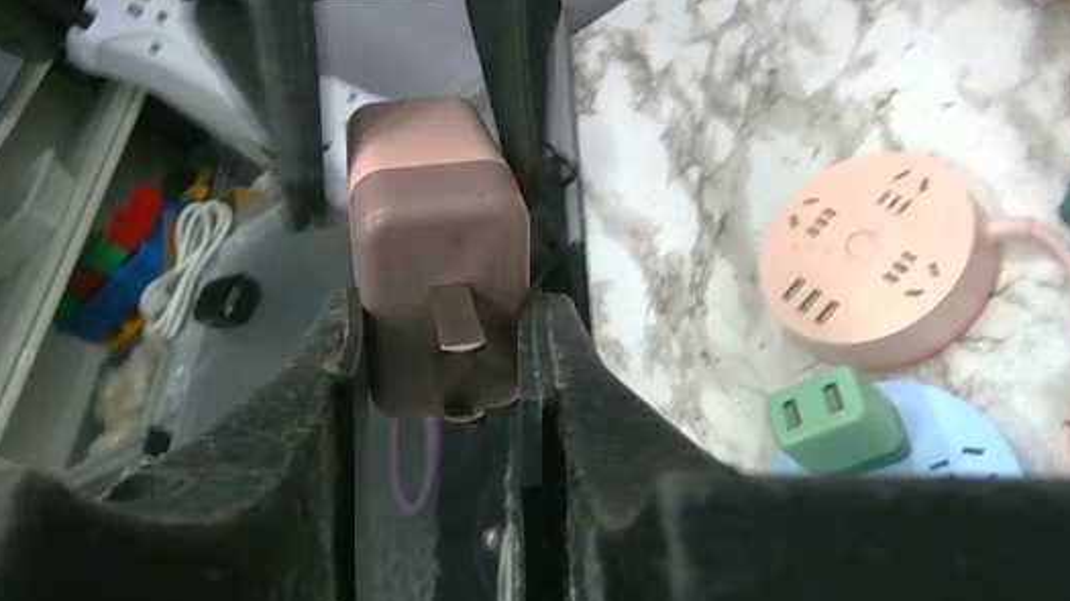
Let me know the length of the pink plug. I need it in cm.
5.6
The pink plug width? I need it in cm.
2.7
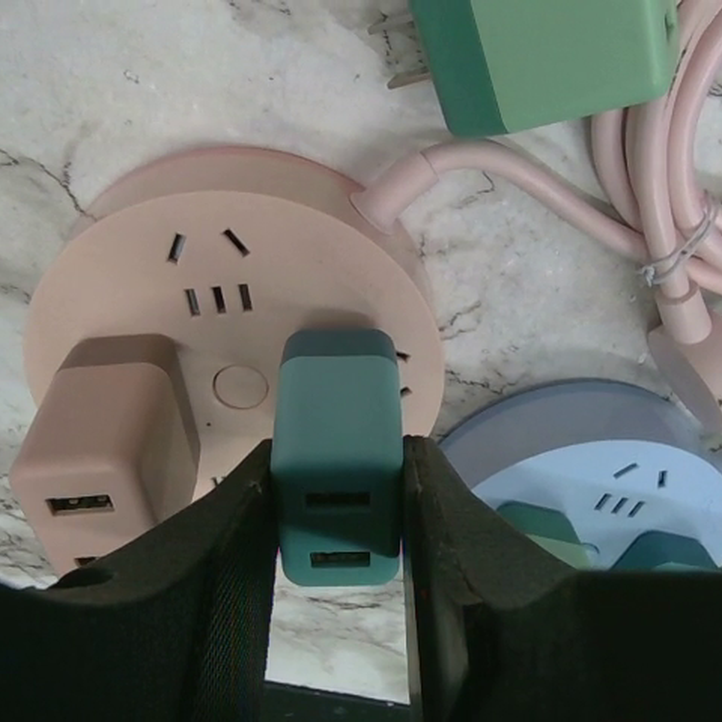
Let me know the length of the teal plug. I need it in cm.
5.6
